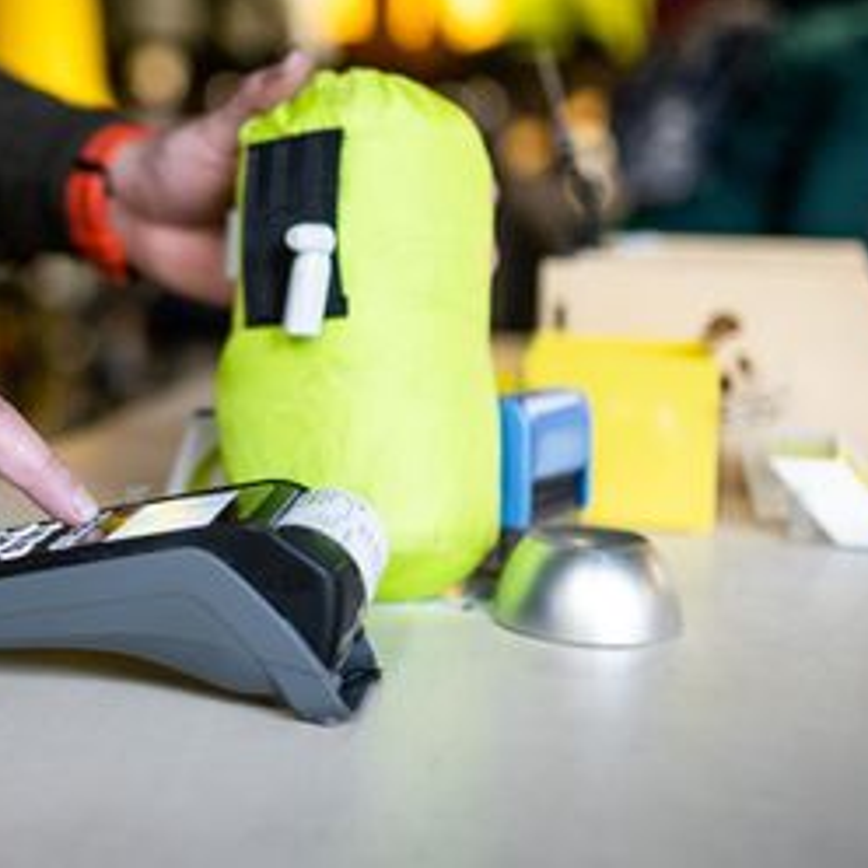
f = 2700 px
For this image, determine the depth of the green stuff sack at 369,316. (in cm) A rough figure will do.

Around 109 cm.

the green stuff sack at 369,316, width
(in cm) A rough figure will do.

Best guess: 11 cm.

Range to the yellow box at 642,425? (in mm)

I'd estimate 1240 mm.

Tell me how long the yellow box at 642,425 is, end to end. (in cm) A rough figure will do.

Estimated 10 cm.

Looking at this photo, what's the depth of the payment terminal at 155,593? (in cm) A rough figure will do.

Approximately 96 cm.

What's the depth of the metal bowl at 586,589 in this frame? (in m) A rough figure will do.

Depth: 1.05 m.

